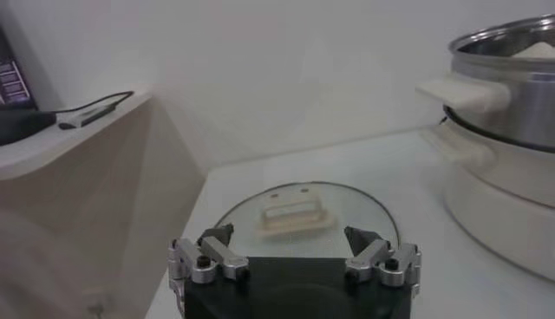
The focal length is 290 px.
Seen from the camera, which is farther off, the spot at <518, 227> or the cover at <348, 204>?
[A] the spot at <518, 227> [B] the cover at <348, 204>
B
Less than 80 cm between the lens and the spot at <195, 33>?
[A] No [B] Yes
B
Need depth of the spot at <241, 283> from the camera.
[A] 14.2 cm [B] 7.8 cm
A
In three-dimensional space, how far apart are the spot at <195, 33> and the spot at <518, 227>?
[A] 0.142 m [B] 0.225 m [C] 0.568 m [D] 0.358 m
C
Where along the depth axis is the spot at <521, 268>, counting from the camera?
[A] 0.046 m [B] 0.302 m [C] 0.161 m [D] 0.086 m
B
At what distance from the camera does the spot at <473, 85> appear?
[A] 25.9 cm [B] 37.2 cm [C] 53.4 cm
A
